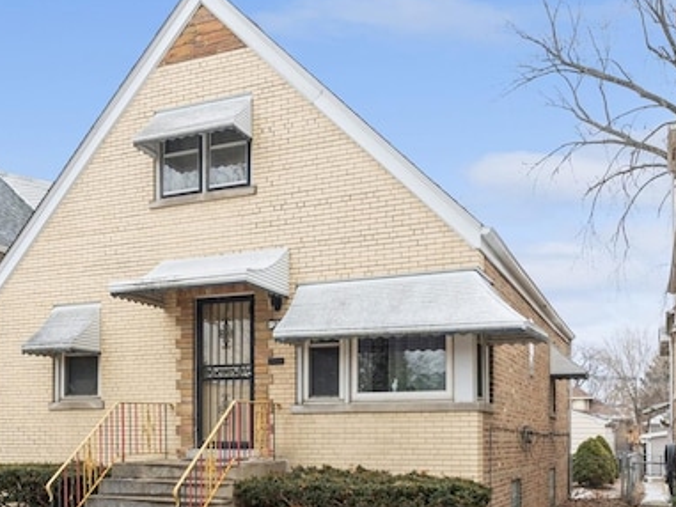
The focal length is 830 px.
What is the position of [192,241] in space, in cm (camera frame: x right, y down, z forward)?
(-210, -17, 1193)

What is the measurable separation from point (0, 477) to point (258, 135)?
6.02 m

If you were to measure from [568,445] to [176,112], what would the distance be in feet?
43.4

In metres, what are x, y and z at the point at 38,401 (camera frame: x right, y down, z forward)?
(-4.71, 2.32, 12.74)

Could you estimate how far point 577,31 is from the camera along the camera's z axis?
23.6 m

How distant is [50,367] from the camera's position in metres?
12.7

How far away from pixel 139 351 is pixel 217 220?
226 cm

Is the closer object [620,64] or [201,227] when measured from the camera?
[201,227]

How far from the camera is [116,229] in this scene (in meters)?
12.5

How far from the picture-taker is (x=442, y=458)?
991 cm

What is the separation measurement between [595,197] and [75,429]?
48.7 feet

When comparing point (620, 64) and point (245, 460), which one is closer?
point (245, 460)

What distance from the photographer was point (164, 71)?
41.3 ft

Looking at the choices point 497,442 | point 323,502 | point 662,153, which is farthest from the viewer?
point 662,153

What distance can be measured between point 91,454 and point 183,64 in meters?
5.81

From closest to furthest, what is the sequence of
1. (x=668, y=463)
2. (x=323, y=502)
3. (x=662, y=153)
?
(x=323, y=502)
(x=668, y=463)
(x=662, y=153)

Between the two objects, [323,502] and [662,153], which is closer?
[323,502]

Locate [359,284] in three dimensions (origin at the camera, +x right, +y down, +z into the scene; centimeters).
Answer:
(27, 40, 1071)

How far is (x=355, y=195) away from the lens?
11.0m

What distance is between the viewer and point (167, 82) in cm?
1253

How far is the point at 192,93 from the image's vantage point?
485 inches

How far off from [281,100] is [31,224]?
4682 mm

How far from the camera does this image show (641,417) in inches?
1884
